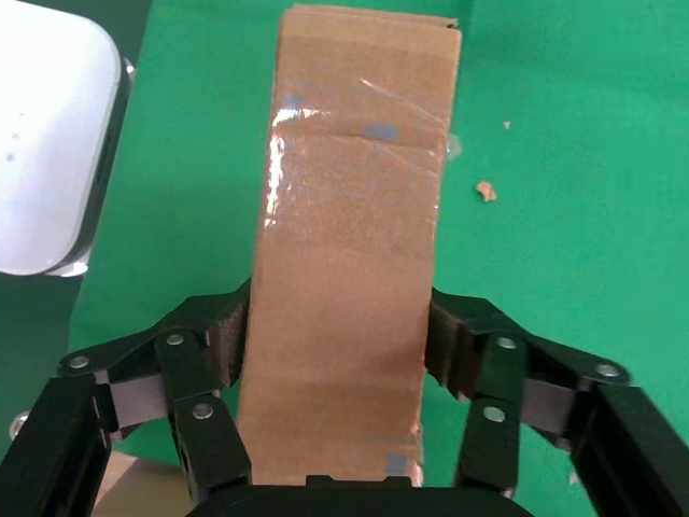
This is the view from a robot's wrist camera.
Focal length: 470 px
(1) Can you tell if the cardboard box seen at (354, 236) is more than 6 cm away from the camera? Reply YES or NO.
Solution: YES
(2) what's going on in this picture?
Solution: a black robot gripper has its two fingers on either side of a long, taped brown cardboard box over a green surface, with a shiny silver-white object at the upper left.
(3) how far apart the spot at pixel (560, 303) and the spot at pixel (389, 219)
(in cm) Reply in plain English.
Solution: It's about 26.7 cm.
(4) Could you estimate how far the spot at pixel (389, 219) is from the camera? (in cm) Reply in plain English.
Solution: Looks like 13.4 cm.
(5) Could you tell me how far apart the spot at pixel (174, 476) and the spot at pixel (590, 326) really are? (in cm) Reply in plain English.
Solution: Straight line: 32.7 cm.
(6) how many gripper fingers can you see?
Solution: two fingers
